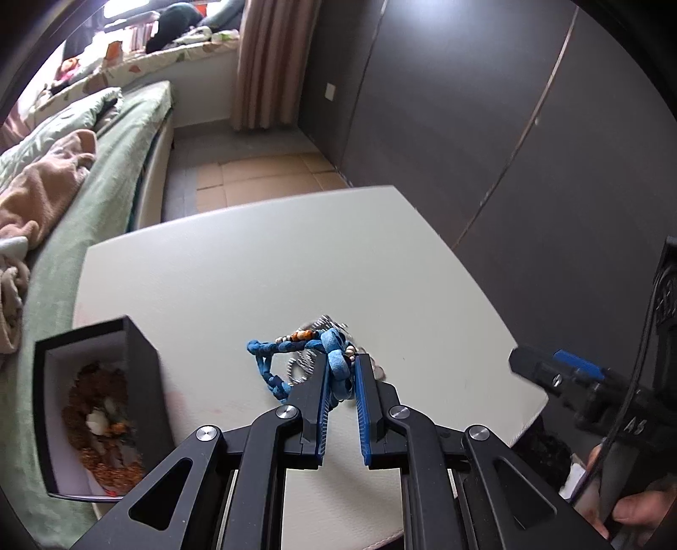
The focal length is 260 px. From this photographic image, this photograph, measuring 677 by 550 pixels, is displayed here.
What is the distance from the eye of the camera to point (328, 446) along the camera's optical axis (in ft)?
0.534

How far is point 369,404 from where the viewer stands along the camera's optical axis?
0.081m

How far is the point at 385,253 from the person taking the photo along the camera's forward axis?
0.282 metres

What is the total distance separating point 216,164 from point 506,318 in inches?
54.80

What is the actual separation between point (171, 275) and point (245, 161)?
1.189 m

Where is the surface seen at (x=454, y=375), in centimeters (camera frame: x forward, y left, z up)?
(21.2, -10.3, -7.3)

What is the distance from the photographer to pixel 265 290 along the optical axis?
0.228 m

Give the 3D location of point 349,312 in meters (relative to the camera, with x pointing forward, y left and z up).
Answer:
(0.232, -0.008, -0.016)

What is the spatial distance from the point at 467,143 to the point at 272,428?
745 mm

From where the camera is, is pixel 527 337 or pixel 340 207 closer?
pixel 340 207

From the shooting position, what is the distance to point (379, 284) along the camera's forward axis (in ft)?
0.839

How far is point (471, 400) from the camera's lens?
0.653 ft

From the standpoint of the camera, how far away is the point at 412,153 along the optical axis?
744 mm

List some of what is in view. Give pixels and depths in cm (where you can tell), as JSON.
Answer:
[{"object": "black box", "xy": [139, 381], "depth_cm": 11.8}, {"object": "blue braided cord necklace", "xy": [336, 356]}, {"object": "white table", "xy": [254, 270], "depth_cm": 23.8}]

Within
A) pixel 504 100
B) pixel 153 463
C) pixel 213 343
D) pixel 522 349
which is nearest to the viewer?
pixel 153 463

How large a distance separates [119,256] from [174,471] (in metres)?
0.274

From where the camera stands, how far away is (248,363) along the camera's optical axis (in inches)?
7.37

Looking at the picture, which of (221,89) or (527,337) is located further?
(221,89)
